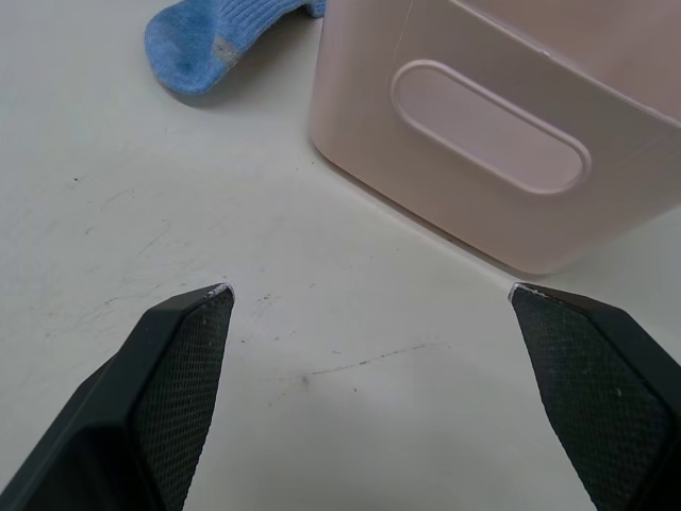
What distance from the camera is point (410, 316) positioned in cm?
17.3

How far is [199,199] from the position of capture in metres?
0.175

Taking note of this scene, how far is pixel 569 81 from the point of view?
0.126 metres

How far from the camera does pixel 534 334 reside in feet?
0.303

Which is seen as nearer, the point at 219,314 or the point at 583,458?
the point at 583,458

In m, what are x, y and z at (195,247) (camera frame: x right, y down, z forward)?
(-0.057, -0.002, 0.163)

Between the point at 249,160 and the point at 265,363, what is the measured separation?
0.307ft

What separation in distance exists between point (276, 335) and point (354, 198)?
7.6 cm

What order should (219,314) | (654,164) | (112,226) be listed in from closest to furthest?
(219,314) → (654,164) → (112,226)

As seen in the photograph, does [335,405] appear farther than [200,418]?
Yes

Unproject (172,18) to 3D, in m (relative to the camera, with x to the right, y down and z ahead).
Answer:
(-0.085, -0.118, 0.207)

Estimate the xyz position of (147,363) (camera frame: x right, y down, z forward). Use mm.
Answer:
(-29, 17, 63)

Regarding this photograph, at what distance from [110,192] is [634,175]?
19.4 cm

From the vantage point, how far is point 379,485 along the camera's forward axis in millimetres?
133

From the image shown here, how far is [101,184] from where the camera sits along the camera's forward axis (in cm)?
16.6

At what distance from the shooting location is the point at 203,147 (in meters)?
0.188

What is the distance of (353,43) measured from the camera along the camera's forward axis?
14.8 centimetres

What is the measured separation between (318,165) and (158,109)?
7.8 cm

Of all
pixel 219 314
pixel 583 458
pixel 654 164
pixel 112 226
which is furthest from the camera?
pixel 112 226

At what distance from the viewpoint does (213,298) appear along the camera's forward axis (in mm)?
90

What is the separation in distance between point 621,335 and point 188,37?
21.9 cm

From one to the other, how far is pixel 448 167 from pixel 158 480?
5.79 inches

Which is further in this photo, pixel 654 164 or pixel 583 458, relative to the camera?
pixel 654 164
